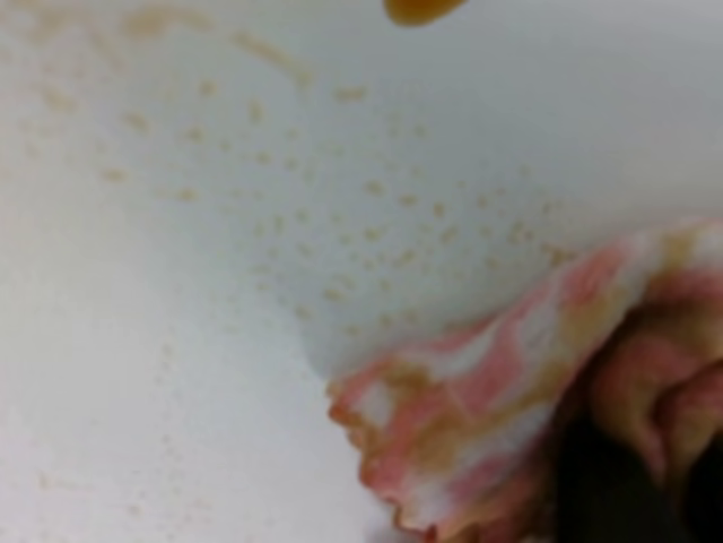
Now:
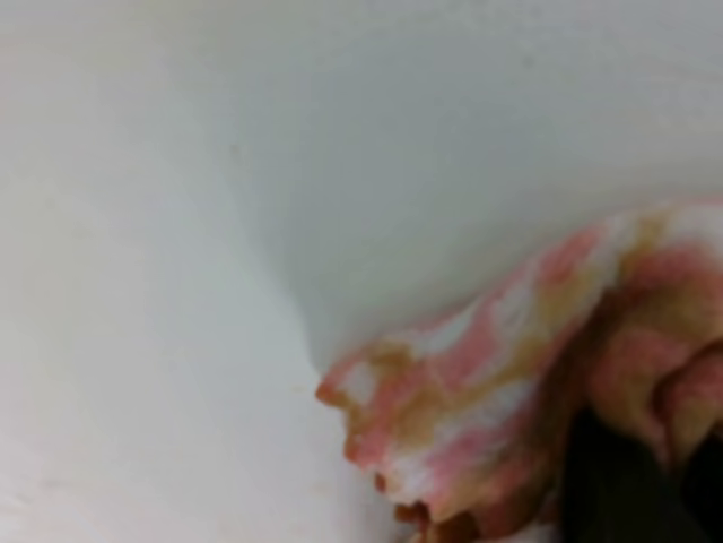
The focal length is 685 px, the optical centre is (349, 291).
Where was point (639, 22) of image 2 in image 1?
out of view
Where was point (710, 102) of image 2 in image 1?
out of view
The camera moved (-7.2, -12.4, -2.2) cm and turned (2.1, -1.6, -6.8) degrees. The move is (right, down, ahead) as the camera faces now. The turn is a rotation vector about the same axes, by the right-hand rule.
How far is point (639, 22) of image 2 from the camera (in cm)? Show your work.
Match in image 1: out of view, so can't triangulate
Depth ≈ 12.1 cm
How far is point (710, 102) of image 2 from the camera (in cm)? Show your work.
Match in image 1: out of view, so can't triangulate
Depth ≈ 12.3 cm
